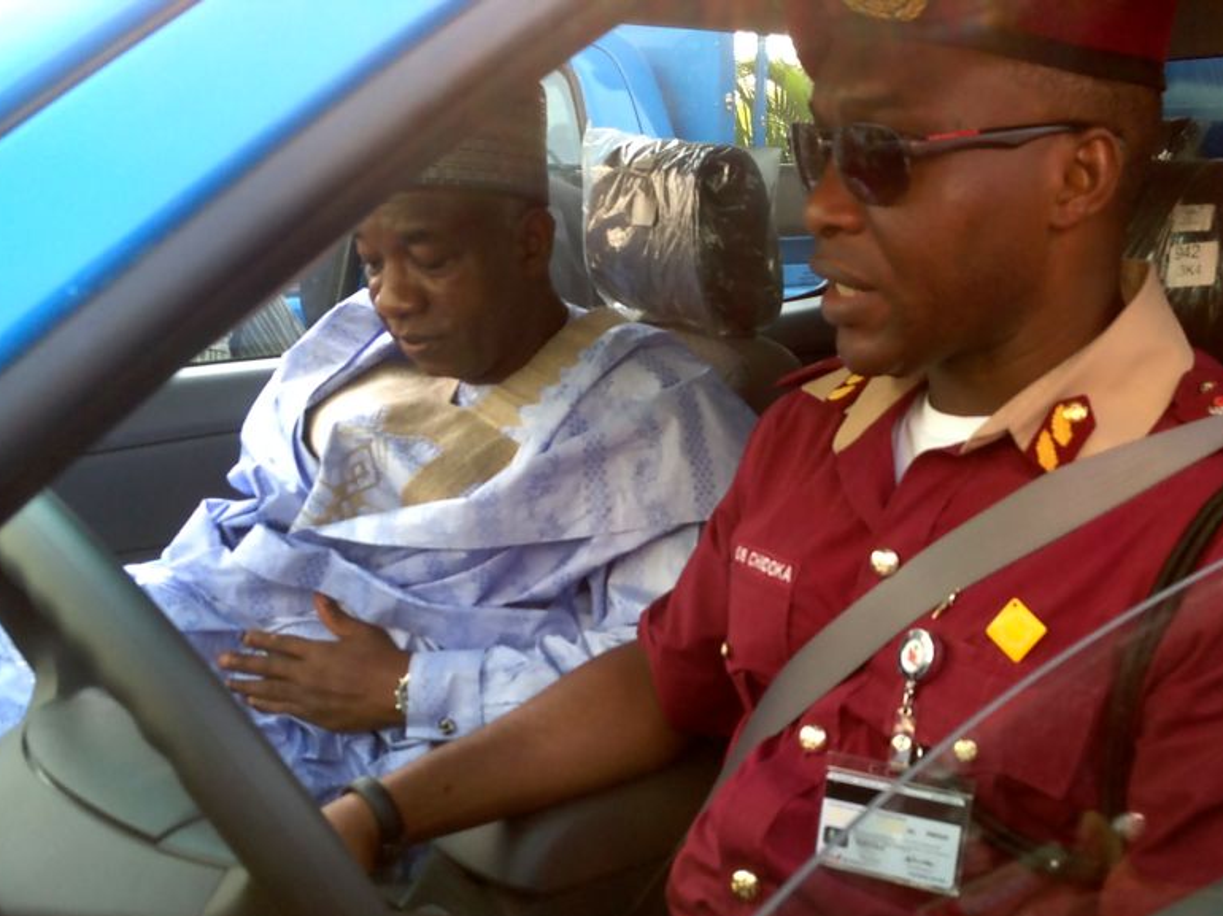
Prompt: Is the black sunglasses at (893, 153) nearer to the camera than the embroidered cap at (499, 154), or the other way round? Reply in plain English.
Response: Between the embroidered cap at (499, 154) and the black sunglasses at (893, 153), the one closer to the camera is the black sunglasses.

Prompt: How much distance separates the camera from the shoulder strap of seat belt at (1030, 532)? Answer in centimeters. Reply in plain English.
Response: The shoulder strap of seat belt at (1030, 532) sits 151.1 cm from the camera.

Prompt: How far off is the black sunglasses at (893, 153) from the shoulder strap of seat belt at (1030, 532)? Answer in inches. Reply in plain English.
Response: The vector from the shoulder strap of seat belt at (1030, 532) to the black sunglasses at (893, 153) has a length of 10.0 in.

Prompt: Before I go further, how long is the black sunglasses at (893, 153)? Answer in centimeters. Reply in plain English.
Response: The span of the black sunglasses at (893, 153) along its longest direction is 18.5 cm.

